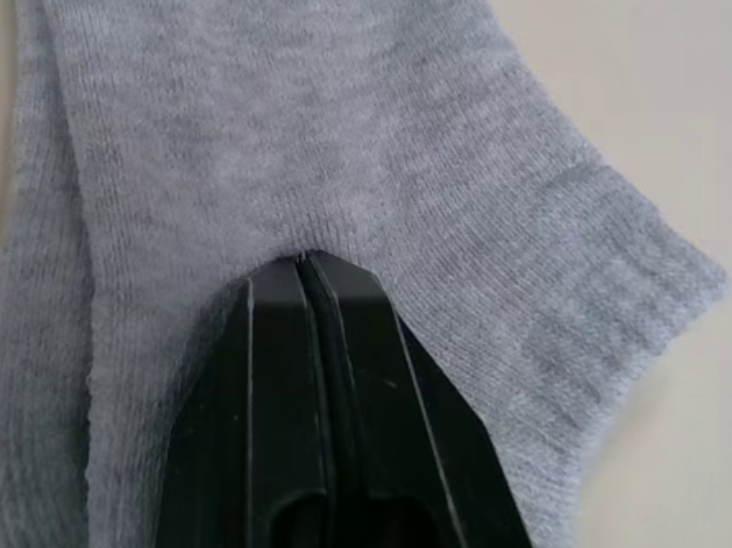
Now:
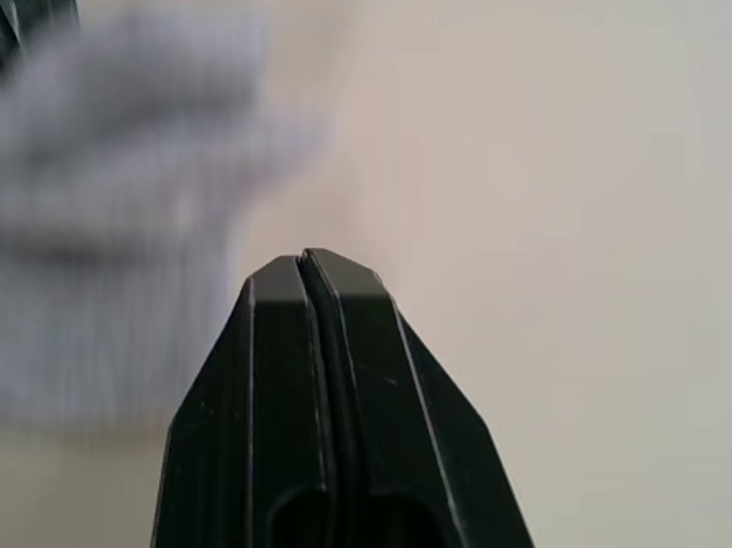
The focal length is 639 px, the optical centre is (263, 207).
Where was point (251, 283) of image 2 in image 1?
on the gripper
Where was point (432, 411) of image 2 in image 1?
on the gripper
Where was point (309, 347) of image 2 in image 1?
on the gripper
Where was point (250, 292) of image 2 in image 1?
on the gripper
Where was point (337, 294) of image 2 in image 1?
on the gripper
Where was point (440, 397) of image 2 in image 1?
on the gripper
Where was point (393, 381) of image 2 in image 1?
on the gripper
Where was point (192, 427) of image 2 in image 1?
on the gripper
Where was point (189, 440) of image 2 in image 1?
on the gripper
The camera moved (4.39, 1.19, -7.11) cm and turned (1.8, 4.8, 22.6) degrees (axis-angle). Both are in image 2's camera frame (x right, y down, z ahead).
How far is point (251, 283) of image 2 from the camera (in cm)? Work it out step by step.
Match in image 1: it moves with the camera, so can't triangulate
Depth by eye ≈ 8.2 cm
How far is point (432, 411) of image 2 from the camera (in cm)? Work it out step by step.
Match in image 1: it moves with the camera, so can't triangulate
Depth by eye ≈ 6.2 cm
